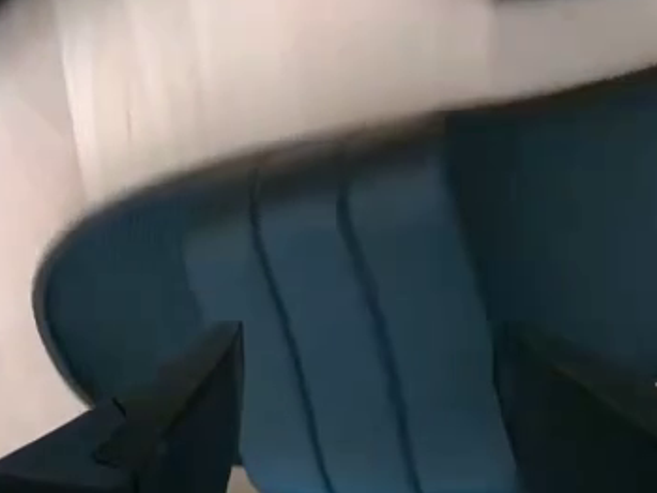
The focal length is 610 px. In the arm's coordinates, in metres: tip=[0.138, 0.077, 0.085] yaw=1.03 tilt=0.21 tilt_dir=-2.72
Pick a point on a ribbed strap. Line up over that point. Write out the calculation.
Ribbed strap: pixel (353, 323)
Going straight down, the gripper lands at: (381, 279)
Error right in the image ≈ -0.007 m
Error up in the image ≈ -0.012 m
Image right, in the arm's axes = (cos(yaw), sin(yaw)) = (cos(1.03), sin(1.03)) = (0.515, 0.857)
Image up, in the arm's axes = (-sin(yaw), cos(yaw)) = (-0.857, 0.515)
Move = error right × image right + error up × image up = -0.007 × (0.515, 0.857) + (-0.012) × (-0.857, 0.515) = (0.007, -0.012) m
New position = tip + move = (0.138, 0.077) + (0.007, -0.012) = (0.145, 0.065) m
Length of the move = √(0.007² + (-0.012)²) = 0.014 m
Already lined up (within 0.02 m)? 0.014 < 0.02, so yes
